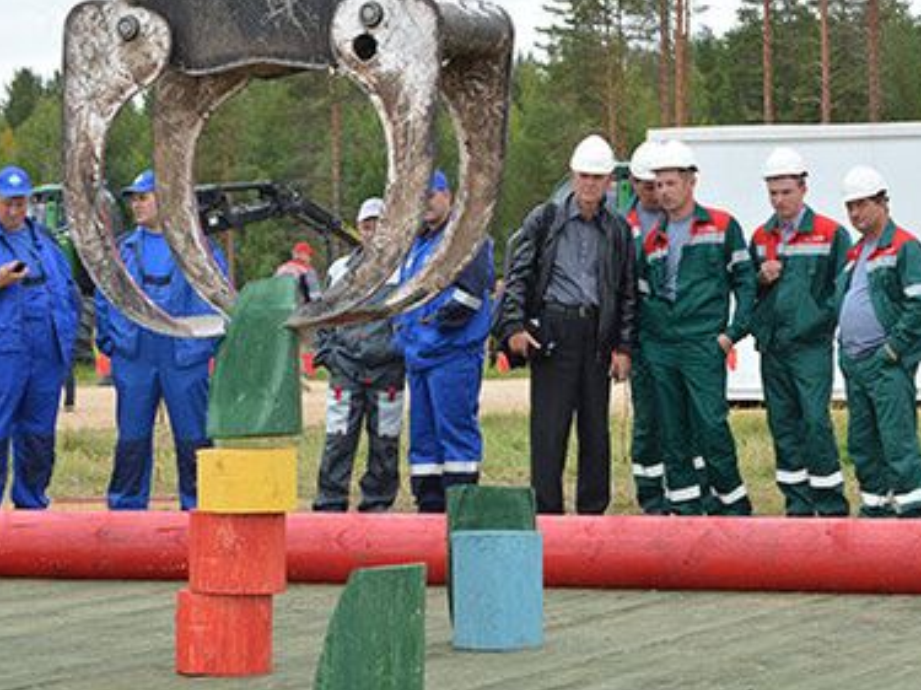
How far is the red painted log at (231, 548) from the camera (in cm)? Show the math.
Edges: (187, 551), (286, 551)
True size: about 30.1 cm
Apparent size = 286 - 187 = 99 px
Focal length: about 2710 px
Distance = focal length * true size / apparent size = 2710 * 30.1 / 99 = 823.9 cm
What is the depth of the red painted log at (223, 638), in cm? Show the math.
Edges: (174, 633), (273, 633)
True size: about 30.3 cm
Apparent size = 273 - 174 = 99 px
Distance = focal length * true size / apparent size = 2710 * 30.3 / 99 = 829.4 cm
